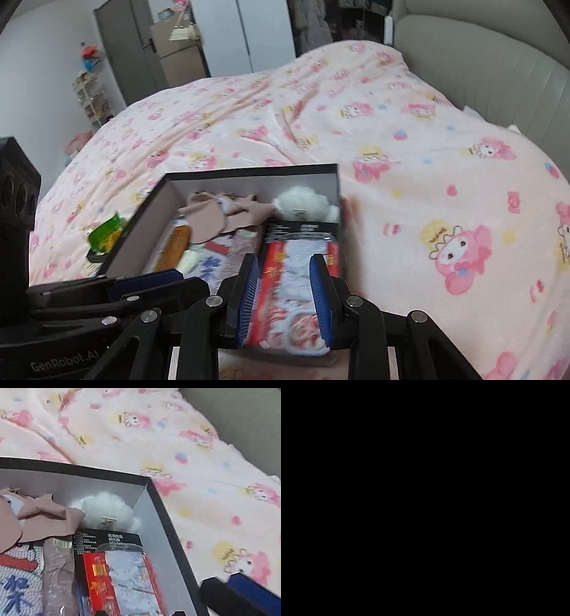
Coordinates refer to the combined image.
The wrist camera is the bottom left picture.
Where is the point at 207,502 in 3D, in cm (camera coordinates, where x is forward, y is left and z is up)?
(40.3, -11.5, 0.1)

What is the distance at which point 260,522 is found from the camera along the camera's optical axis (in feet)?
1.256

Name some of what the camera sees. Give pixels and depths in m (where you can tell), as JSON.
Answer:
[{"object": "clear-wrapped printed pack", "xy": [16, 607]}, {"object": "pink cartoon-print bedspread", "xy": [70, 402], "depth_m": 0.555}]

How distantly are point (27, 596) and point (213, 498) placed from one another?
333mm

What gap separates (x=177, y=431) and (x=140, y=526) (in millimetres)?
333

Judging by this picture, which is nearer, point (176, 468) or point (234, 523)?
point (234, 523)

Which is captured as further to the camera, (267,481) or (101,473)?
(267,481)

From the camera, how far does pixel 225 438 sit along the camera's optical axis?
0.757 meters

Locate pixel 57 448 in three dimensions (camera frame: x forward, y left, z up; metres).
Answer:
(0.417, 0.150, 0.104)

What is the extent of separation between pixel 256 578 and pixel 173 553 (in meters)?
0.150

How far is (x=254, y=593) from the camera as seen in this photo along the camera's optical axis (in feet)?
0.451

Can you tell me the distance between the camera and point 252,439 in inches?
27.12

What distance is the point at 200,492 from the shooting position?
0.419m

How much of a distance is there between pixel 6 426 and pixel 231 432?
0.661 metres

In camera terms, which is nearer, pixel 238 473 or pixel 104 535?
pixel 104 535

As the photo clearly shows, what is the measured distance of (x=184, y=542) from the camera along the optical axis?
1.185 feet

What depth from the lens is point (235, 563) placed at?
0.328m

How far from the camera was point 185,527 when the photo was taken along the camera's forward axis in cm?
38.0
